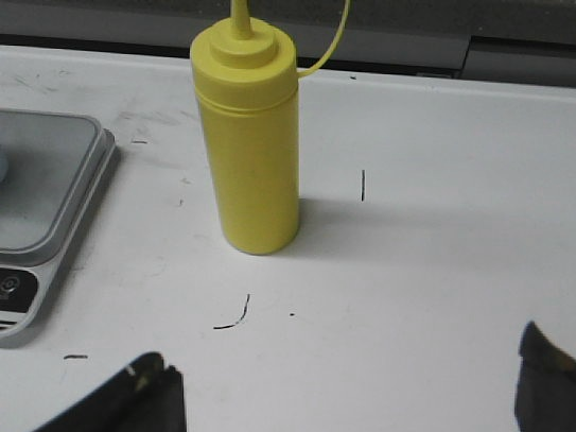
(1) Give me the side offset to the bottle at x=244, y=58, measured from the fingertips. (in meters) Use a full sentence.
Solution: The left/right displacement of the bottle at x=244, y=58 relative to the tool tip is 0.054m left.
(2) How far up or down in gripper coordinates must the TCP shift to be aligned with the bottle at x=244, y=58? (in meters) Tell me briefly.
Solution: Move 0.064m up.
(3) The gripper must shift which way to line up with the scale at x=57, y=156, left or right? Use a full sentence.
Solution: To line up with the scale at x=57, y=156, the gripper must shift left.
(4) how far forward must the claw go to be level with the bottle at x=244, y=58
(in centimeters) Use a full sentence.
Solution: The remaining forward travel before the fingers are even with the bottle at x=244, y=58 is 20.3cm.
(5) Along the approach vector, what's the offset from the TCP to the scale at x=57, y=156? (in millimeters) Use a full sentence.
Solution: The forward offset of the scale at x=57, y=156 from the gripper's fingertips along the tool axis is 311mm.
